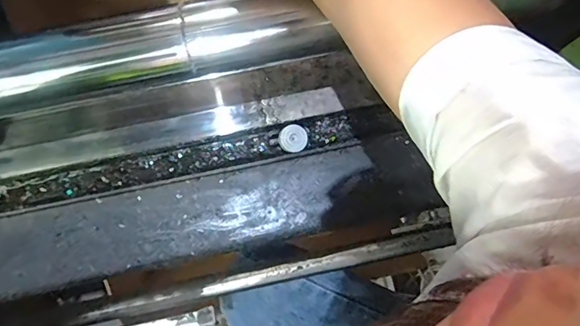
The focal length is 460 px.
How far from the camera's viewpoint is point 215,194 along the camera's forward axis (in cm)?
49.8

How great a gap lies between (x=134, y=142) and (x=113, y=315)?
179 mm

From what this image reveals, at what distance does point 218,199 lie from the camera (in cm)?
49.8

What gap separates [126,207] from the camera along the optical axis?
496 millimetres

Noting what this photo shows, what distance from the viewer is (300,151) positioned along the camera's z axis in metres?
0.497

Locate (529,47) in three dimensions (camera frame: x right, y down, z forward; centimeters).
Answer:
(12.3, -5.9, 23.1)

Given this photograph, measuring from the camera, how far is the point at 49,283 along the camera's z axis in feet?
1.571

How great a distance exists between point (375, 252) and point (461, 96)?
218 millimetres

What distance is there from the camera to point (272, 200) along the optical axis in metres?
0.499

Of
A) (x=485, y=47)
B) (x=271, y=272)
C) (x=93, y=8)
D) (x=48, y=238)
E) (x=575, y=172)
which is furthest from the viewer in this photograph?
(x=93, y=8)

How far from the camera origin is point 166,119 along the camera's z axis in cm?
49.1

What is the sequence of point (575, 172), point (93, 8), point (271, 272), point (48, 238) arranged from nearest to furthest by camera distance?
point (575, 172) → point (271, 272) → point (48, 238) → point (93, 8)

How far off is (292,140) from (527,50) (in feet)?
0.955

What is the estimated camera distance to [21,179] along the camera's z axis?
1.637 ft

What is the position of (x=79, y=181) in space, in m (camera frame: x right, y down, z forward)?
(-0.228, 0.020, 0.500)

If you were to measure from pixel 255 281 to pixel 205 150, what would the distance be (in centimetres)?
16.1

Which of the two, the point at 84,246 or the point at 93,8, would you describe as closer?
the point at 84,246

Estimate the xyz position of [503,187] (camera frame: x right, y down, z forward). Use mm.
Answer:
(93, 11, 199)

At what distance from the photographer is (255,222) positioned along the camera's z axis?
0.496 meters

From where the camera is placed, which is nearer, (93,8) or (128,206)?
(128,206)

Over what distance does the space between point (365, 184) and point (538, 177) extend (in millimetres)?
310

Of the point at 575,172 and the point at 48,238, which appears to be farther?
the point at 48,238

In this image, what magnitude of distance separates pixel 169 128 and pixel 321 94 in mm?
167
